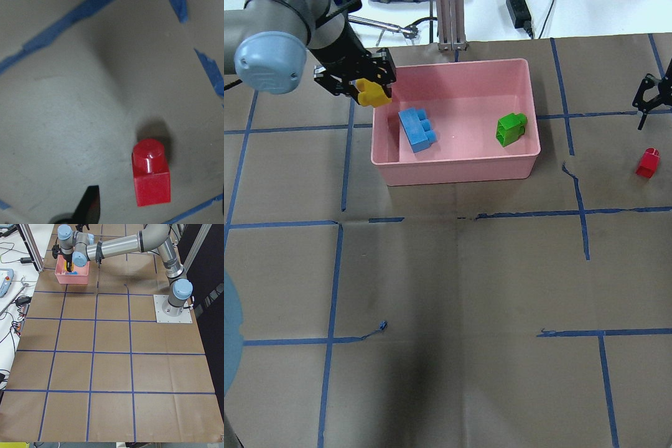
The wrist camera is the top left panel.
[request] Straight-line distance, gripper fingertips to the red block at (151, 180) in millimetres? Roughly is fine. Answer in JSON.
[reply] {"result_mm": 25}
